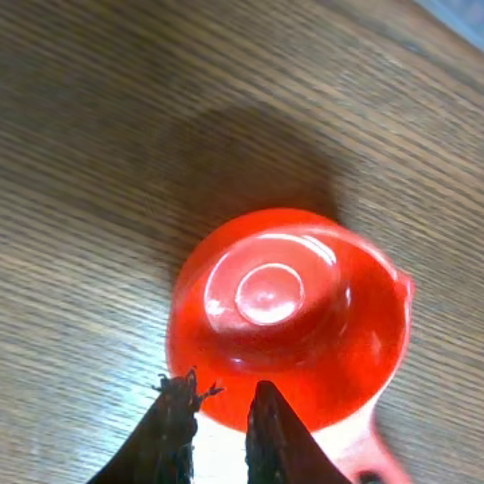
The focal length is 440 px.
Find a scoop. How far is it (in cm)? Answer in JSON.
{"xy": [293, 295], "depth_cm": 12.1}
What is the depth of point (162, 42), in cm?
10.7
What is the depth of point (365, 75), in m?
0.117
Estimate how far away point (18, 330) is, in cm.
12.1
